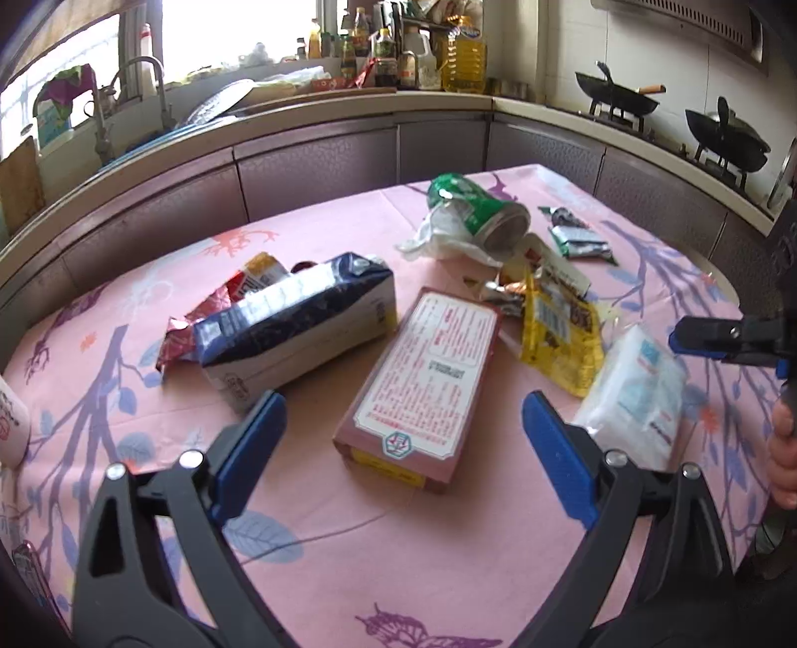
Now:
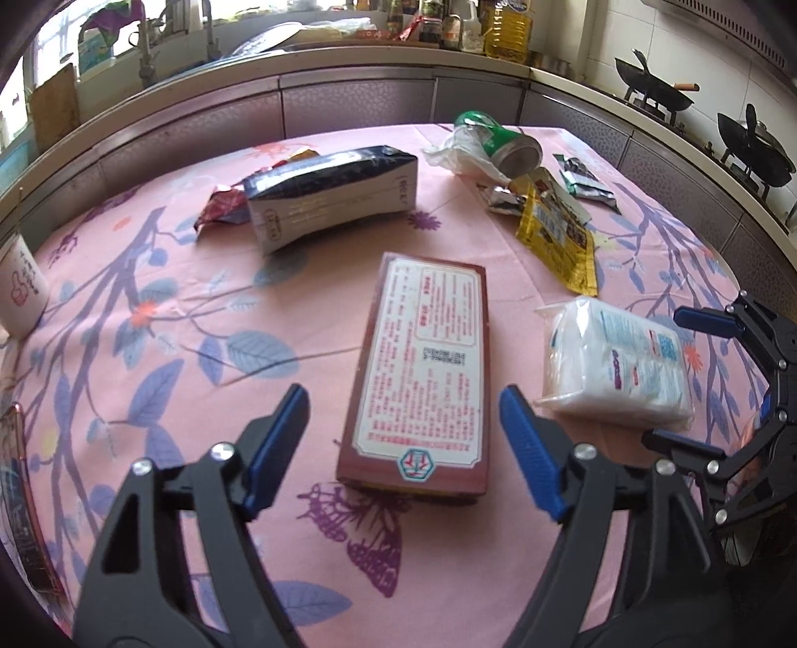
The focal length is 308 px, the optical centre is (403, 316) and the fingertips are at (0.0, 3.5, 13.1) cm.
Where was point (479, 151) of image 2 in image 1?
[460, 228]
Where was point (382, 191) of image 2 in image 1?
[355, 321]
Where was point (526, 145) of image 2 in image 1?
[514, 214]
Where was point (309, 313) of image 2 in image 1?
[300, 487]
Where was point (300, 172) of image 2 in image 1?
[256, 319]
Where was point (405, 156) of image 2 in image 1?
[377, 272]
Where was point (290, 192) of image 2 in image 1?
[247, 350]
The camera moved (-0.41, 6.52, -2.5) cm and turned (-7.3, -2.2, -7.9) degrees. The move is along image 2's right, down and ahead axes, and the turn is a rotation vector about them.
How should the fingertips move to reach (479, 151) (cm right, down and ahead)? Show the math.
Same point in image 1: (460, 228)
Lens distortion: too large to triangulate
Estimated depth ≈ 25.9 cm
Right of the camera ≈ 7.4 cm
Down from the camera ≈ -15.8 cm
From the fingertips = (right, down, depth) - fingertips = (7.4, -15.8, 25.9) - (0.0, 3.5, 13.1) = (7.4, -19.3, 12.8) cm
Would the fingertips close on that exact spot? no
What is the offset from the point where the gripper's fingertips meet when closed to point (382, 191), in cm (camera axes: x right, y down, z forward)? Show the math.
Same point in image 1: (355, 321)
Lens distortion: too large to triangulate
Estimated depth ≈ 20.4 cm
Right of the camera ≈ -1.5 cm
Down from the camera ≈ -8.8 cm
From the fingertips = (right, down, depth) - fingertips = (-1.5, -8.8, 20.4) - (0.0, 3.5, 13.1) = (-1.5, -12.3, 7.3) cm
Would the fingertips close on that exact spot? no
